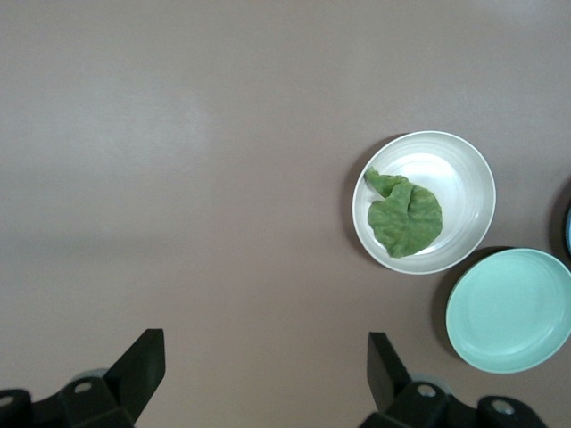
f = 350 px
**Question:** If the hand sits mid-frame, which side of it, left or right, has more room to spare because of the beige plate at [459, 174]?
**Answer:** left

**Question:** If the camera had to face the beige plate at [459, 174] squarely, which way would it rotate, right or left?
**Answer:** right

